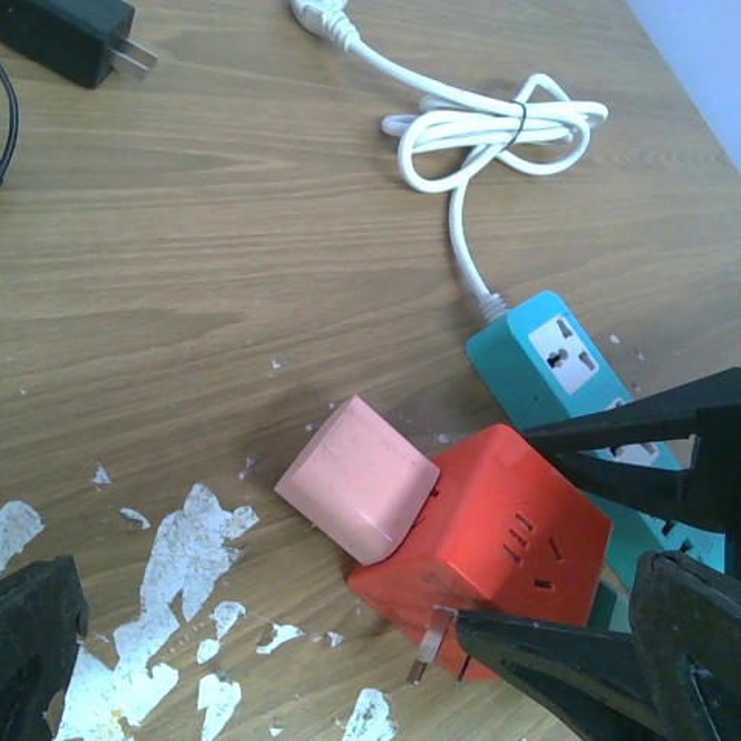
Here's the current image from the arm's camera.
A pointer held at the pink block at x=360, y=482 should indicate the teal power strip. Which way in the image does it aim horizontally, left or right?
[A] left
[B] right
[B]
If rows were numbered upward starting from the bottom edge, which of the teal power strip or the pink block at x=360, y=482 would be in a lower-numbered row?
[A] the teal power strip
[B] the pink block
[B]
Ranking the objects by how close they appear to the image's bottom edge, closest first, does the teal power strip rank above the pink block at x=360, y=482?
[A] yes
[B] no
[B]
